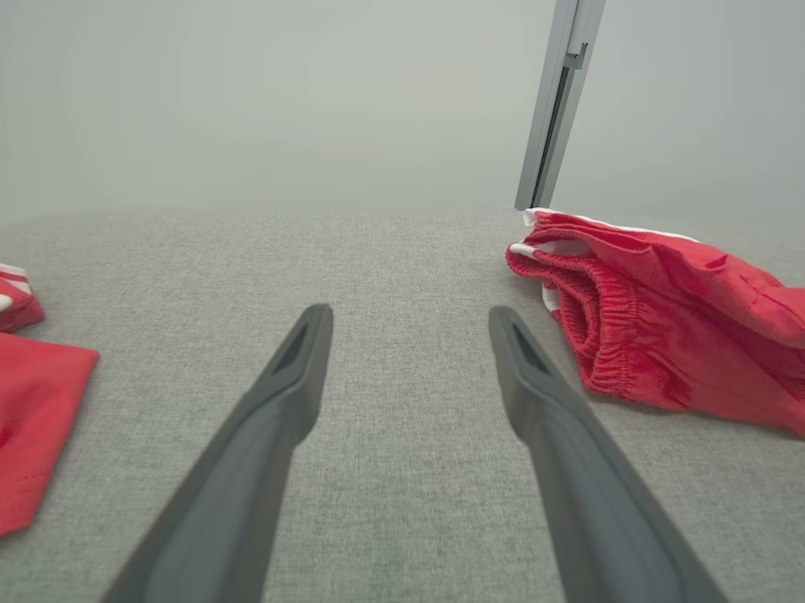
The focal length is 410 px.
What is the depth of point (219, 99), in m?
0.610
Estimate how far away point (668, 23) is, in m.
0.577
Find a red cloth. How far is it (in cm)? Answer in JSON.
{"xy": [728, 344], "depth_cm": 18.0}
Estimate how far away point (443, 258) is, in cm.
31.7
